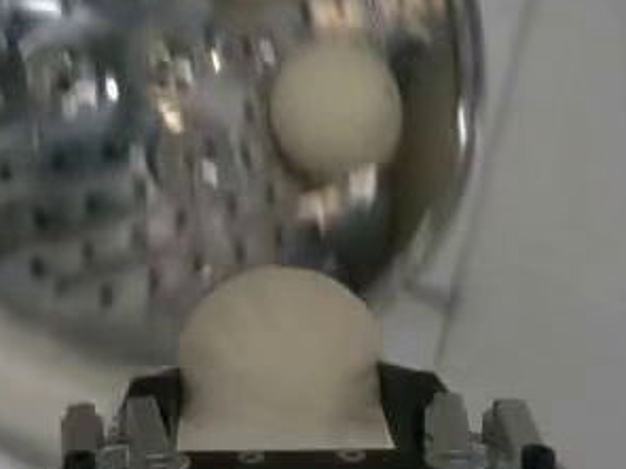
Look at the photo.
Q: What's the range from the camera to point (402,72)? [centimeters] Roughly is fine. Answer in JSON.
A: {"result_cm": 39}
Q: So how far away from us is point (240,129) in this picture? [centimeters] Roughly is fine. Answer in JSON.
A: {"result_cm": 37}
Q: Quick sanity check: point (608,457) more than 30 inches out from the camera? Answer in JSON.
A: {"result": false}
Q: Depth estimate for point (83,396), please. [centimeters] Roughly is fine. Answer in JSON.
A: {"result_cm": 27}
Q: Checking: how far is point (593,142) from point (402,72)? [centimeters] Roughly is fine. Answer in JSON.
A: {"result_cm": 30}
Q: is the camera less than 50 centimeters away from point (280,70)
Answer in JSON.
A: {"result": true}
